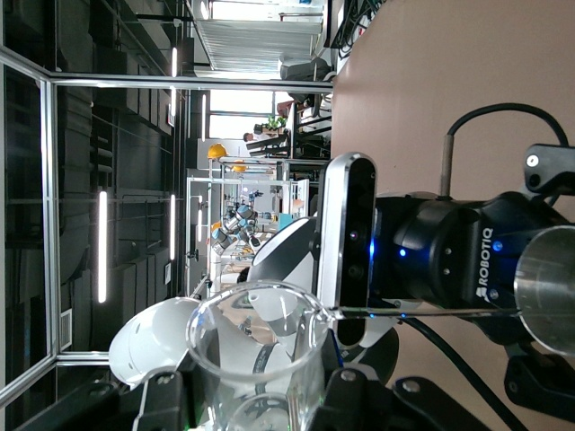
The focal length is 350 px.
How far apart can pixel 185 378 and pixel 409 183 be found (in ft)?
2.019

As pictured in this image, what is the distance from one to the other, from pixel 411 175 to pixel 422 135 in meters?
0.079

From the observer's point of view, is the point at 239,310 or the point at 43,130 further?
the point at 43,130

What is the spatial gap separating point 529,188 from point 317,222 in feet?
0.400

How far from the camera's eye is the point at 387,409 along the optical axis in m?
0.105

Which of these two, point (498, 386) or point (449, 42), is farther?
point (449, 42)

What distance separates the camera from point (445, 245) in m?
0.207

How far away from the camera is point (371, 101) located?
0.911 meters

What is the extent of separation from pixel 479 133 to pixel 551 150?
31.4cm

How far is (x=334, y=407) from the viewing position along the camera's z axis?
0.093 meters

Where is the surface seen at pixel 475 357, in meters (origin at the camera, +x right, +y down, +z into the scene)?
(0.238, 0.180, 0.441)

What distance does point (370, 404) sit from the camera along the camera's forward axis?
105mm

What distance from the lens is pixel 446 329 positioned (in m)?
0.513

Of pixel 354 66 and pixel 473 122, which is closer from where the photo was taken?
pixel 473 122

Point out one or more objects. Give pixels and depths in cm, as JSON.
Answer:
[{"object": "jigger", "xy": [545, 287], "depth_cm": 14.3}, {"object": "cup", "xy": [260, 355], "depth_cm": 15.7}]

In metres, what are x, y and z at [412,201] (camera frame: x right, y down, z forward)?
(0.091, -0.011, 0.257)

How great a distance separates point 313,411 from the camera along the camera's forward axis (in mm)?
131

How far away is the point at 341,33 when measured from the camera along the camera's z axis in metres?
1.148
